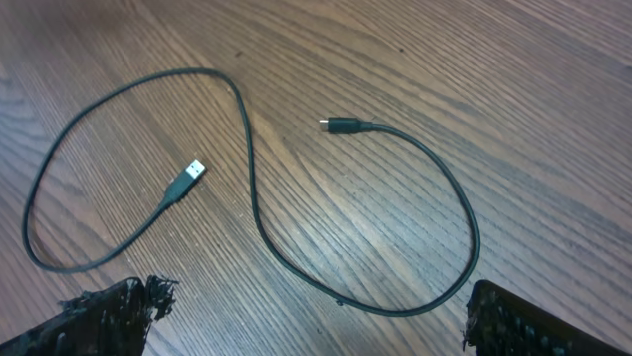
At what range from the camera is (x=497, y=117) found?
244 millimetres

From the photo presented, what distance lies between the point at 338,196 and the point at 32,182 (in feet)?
0.967

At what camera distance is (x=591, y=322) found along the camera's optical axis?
0.199 meters

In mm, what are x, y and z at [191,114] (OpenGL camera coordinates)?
(-114, 58, -294)

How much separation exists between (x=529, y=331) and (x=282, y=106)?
241mm

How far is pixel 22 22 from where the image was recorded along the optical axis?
373 millimetres

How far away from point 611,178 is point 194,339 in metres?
0.313

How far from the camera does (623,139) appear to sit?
224mm

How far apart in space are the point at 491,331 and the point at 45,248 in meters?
0.349

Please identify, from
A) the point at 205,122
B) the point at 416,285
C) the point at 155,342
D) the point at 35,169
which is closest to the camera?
the point at 416,285

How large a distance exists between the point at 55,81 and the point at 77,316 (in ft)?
1.238

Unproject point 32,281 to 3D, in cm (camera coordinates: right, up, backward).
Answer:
(-24.5, -8.9, -27.6)

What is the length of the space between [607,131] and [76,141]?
0.445 meters

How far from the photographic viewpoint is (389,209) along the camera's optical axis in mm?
239

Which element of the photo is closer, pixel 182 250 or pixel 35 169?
pixel 182 250

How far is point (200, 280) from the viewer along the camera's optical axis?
0.250m

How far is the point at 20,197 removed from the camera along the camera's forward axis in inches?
11.94

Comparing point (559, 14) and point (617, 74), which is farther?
point (559, 14)

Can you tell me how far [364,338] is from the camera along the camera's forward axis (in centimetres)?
21.8

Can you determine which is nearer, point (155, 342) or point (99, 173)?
point (155, 342)

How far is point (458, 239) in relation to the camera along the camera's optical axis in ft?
0.738

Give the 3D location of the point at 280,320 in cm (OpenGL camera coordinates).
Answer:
(-2.5, -10.2, -23.1)

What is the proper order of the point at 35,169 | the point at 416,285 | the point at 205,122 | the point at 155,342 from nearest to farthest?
the point at 416,285
the point at 155,342
the point at 205,122
the point at 35,169
